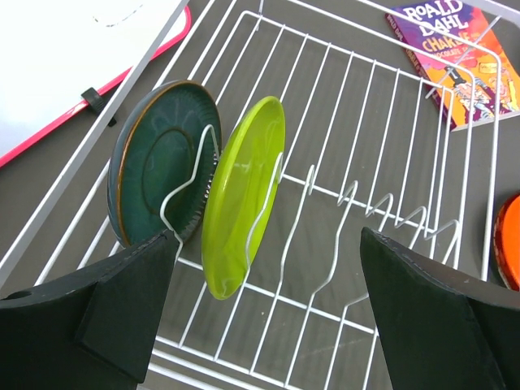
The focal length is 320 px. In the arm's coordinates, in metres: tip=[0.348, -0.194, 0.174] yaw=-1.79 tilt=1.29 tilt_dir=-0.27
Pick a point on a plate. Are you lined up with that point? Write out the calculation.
Plate: pixel (239, 190)
Spot straight below the gripper: (243, 275)
Gap right in the picture ≈ -0.010 m
Gap up in the picture ≈ 0.041 m
Picture right, in the arm's axes = (cos(yaw), sin(yaw)) = (cos(-1.79), sin(-1.79)) = (-0.217, -0.976)
Picture up, in the arm's axes = (-sin(yaw), cos(yaw)) = (0.976, -0.217)
Move = gap right · picture right + gap up · picture up = -0.010 · (-0.217, -0.976) + 0.041 · (0.976, -0.217) = (0.042, 0.001) m
Target = tip + move = (0.348, -0.194) + (0.042, 0.001) = (0.390, -0.193) m
Distance to move = √(0.042² + 0.001²) = 0.042 m
Lined up (within 0.02 m)? 0.042 ≥ 0.02, so no
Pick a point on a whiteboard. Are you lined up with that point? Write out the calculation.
Whiteboard: pixel (63, 48)
Spot straight below the gripper: (243, 275)
Gap right in the picture ≈ -0.173 m
Gap up in the picture ≈ 0.197 m
Picture right, in the arm's axes = (cos(yaw), sin(yaw)) = (cos(-1.79), sin(-1.79)) = (-0.217, -0.976)
Picture up, in the arm's axes = (-sin(yaw), cos(yaw)) = (0.976, -0.217)
Move = gap right · picture right + gap up · picture up = -0.173 · (-0.217, -0.976) + 0.197 · (0.976, -0.217) = (0.230, 0.126) m
Target = tip + move = (0.348, -0.194) + (0.230, 0.126) = (0.578, -0.068) m
Distance to move = √(0.230² + 0.126²) = 0.262 m
Lined up (within 0.02 m)? 0.262 ≥ 0.02, so no
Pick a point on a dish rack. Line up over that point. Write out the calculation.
Dish rack: pixel (425, 225)
Spot straight below the gripper: (243, 275)
Gap right in the picture ≈ 0.199 m
Gap up in the picture ≈ 0.067 m
Picture right, in the arm's axes = (cos(yaw), sin(yaw)) = (cos(-1.79), sin(-1.79)) = (-0.217, -0.976)
Picture up, in the arm's axes = (-sin(yaw), cos(yaw)) = (0.976, -0.217)
Move = gap right · picture right + gap up · picture up = 0.199 · (-0.217, -0.976) + 0.067 · (0.976, -0.217) = (0.022, -0.209) m
Target = tip + move = (0.348, -0.194) + (0.022, -0.209) = (0.370, -0.403) m
Distance to move = √(0.022² + (-0.209)²) = 0.210 m
Lined up before the move (within 0.02 m)? 0.210 ≥ 0.02, so no
